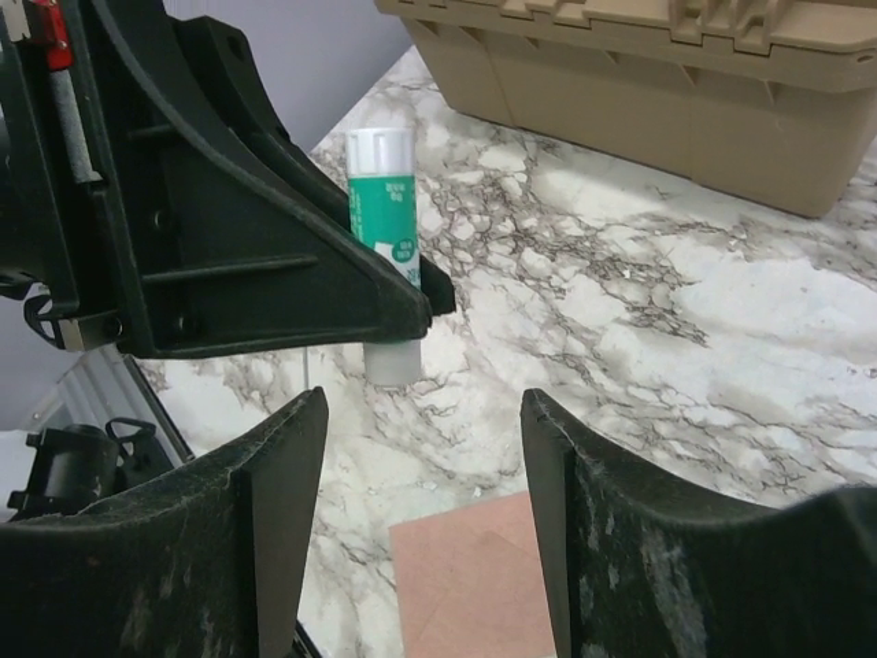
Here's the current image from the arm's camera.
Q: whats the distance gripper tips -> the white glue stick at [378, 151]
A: ~0.069 meters
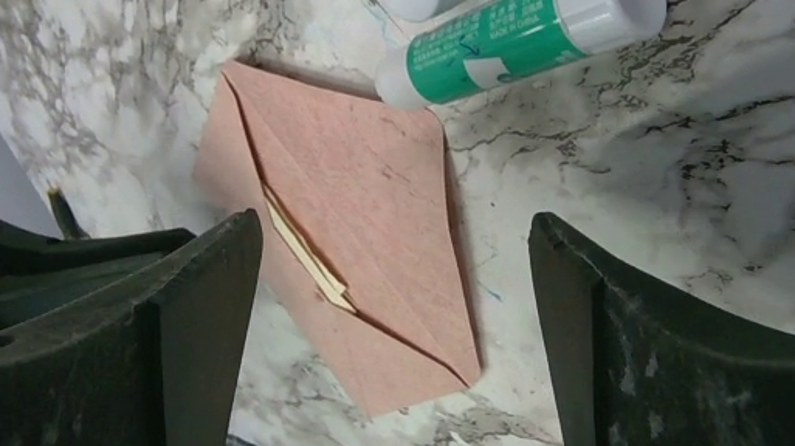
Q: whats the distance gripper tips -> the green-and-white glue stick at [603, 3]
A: ~0.072 meters
